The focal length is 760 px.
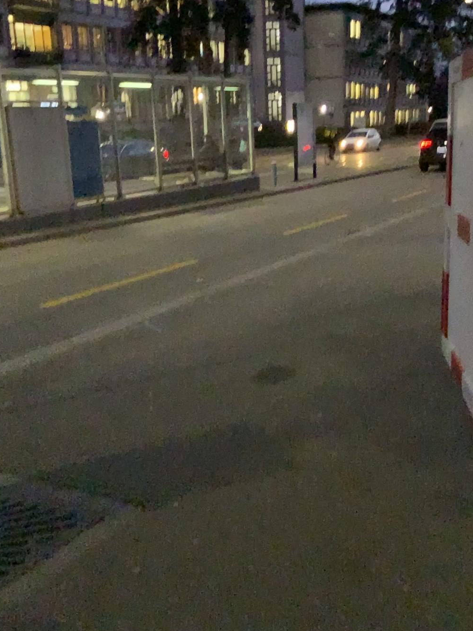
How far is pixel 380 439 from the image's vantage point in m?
4.17

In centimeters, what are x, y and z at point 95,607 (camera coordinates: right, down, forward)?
(-52, 108, 286)

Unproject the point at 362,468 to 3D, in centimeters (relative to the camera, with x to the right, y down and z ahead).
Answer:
(64, 78, 384)

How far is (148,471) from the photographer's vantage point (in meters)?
3.96

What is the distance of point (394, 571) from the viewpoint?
2.93 meters

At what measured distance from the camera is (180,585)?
295cm

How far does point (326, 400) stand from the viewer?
4.80 metres

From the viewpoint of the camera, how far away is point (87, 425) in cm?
460

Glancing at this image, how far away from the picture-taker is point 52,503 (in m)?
3.69

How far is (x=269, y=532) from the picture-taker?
329 cm

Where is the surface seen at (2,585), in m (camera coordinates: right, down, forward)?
(-0.92, 1.06, 3.04)

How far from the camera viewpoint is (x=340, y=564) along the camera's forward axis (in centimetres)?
301
